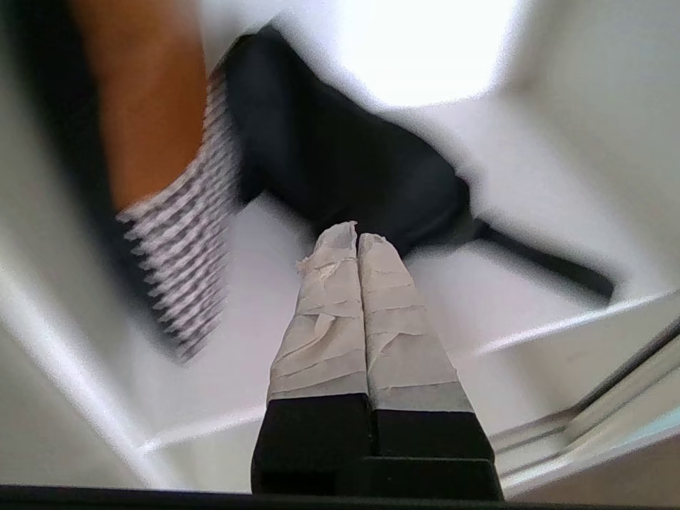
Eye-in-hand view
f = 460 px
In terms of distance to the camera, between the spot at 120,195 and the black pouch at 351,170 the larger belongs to the black pouch at 351,170.
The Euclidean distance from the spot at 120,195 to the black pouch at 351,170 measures 9.2 in.
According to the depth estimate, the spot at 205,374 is 19.7 in from the camera.
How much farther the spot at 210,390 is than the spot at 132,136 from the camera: 5.9 in.
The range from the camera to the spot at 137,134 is 13.3 in.
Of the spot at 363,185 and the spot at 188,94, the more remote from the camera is the spot at 363,185.
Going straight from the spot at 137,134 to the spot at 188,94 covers 2.0 in.
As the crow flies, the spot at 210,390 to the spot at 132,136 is 11.0 in.
